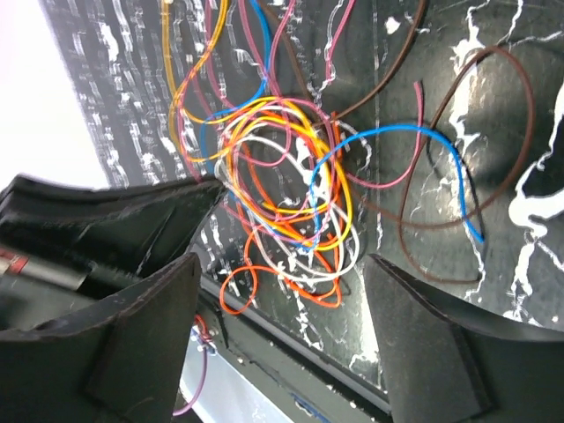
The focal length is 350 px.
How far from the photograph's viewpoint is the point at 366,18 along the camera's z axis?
16.4cm

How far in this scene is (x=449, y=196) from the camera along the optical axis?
16.8 cm

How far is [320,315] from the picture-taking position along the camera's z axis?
0.295 meters

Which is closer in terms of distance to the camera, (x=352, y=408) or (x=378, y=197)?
(x=378, y=197)

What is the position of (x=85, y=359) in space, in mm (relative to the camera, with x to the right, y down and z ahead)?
(-37, 27, 64)

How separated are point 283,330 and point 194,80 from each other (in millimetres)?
255

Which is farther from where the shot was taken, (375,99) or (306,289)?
(306,289)

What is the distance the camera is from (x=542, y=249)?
14.7cm

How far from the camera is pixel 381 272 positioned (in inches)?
4.90

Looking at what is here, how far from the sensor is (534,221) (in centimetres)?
14.5

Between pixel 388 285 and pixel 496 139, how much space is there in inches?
3.22

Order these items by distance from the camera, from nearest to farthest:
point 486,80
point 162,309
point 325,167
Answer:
point 162,309 < point 486,80 < point 325,167

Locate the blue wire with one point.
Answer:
(434,133)

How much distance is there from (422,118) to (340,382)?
262 mm

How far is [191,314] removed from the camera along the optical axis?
0.134 m

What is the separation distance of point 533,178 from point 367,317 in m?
0.149

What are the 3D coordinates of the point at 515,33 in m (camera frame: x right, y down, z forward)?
(0.084, -0.067, 0.125)

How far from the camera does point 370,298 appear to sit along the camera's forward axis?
140 millimetres
